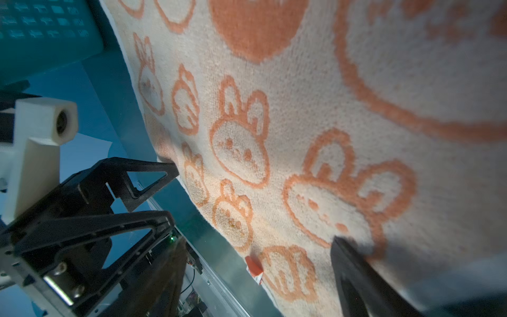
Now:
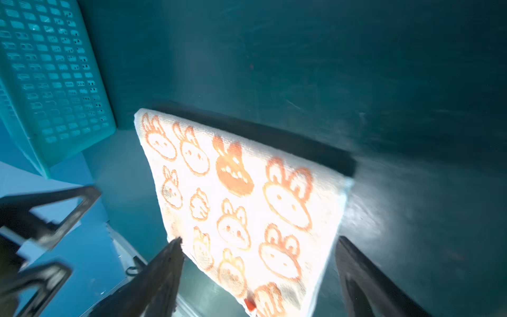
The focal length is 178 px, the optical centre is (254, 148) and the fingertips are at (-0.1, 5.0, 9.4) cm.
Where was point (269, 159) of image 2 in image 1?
out of view
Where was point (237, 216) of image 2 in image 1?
[248, 117]
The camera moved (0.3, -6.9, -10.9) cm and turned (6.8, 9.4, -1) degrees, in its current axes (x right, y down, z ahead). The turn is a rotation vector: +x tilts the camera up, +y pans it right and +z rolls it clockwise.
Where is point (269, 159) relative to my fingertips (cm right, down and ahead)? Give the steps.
Same point in image 1: out of view, so can't triangulate
Estimated depth ≈ 14.0 cm
Right of the camera = (x − centre x) × depth / focal length = (269 − 254) × 14.0 / 178 = 1.2 cm
Down from the camera = (y − centre y) × depth / focal length = (159 − 148) × 14.0 / 178 = 0.9 cm
Offset = (right, down, depth) − fingertips = (1.2, 0.9, 14.0) − (-0.1, 5.0, 9.4) = (1.3, -4.1, 4.6) cm
Between the fingers? no
